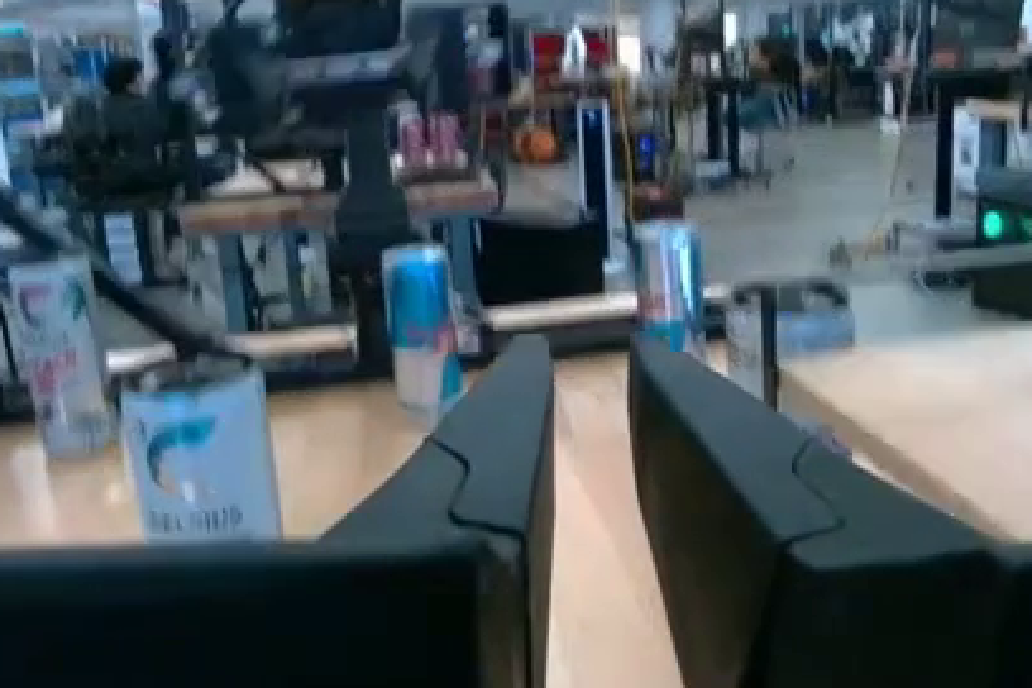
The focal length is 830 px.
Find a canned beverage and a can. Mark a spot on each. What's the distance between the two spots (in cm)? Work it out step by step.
Canned beverage: at (196, 431), depth ≈ 31.3 cm
Can: at (421, 325), depth ≈ 62.2 cm
Offset in the image plane ≈ 5.5 cm
Depth offset = 62.2 − 31.3 = 30.9 cm
Distance = √(offset in the image plane² + depth offset²) = √(5.5² + 30.9²) = 31.4 cm
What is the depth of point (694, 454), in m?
0.078
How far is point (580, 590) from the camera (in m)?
0.425
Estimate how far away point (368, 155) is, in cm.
73.4
